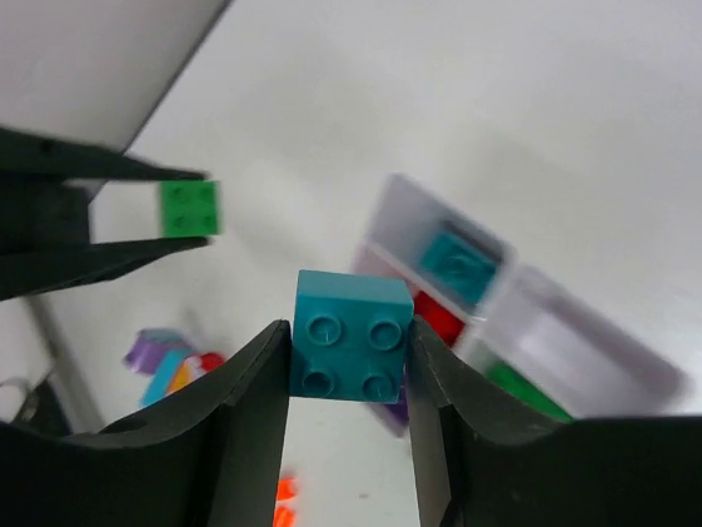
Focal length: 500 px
Input: Which one's further back, point (344, 65) or point (369, 364)? Format: JSON
Output: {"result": "point (344, 65)"}
Input: Which one's further back, point (68, 422) or the teal brick @ (352, 336)? Format: JSON
Output: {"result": "point (68, 422)"}
Input: Which one's further back, point (696, 284) or point (564, 167)? Format: JSON
Output: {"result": "point (564, 167)"}
Input: Which one's further back, point (344, 294) or point (313, 419)? Format: JSON
Output: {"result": "point (313, 419)"}
Input: Tell me how far it is between the teal brick @ (352, 336) and point (68, 422). Give it in inches. Format: JSON
Output: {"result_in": 23.5}
